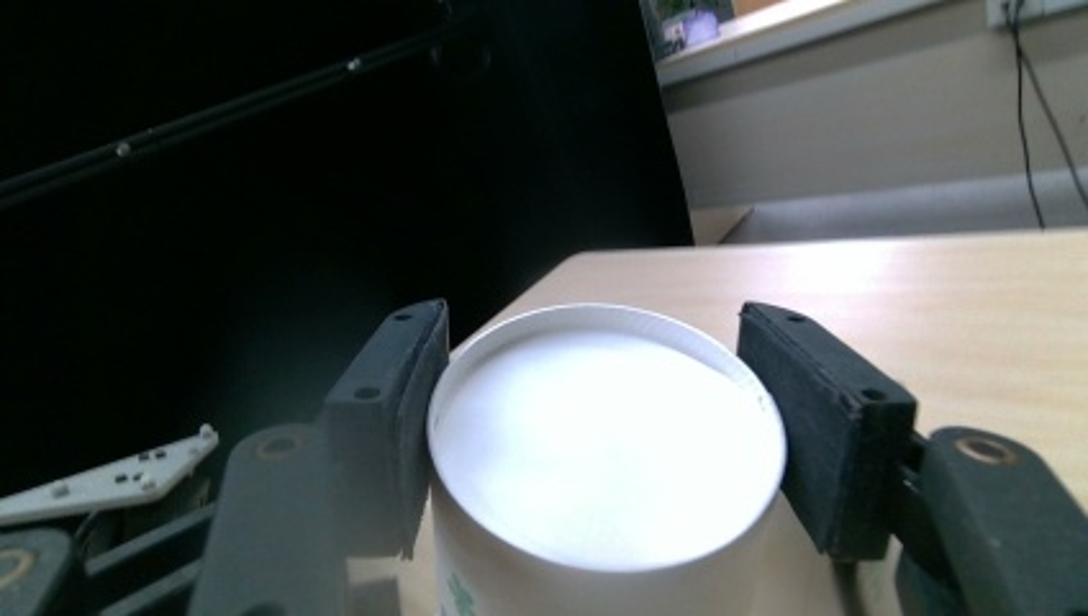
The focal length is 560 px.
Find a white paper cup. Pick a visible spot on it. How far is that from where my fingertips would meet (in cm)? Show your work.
Where the fingertips would meet: at (586, 350), depth ≈ 11.2 cm
White paper cup: at (606, 437), depth ≈ 8.6 cm
Ahead = object depth - fingertip depth = 8.6 - 11.2 = -2.6 cm
Right of the fingertips ≈ 0.1 cm
Down from the fingertips ≈ 1.2 cm
Straight-line distance = √(ahead² + right² + down²) = √((-2.6)² + 0.1² + 1.2²) = 2.9 cm
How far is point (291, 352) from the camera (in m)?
1.196
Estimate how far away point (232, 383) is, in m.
1.151
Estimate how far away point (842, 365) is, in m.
0.079
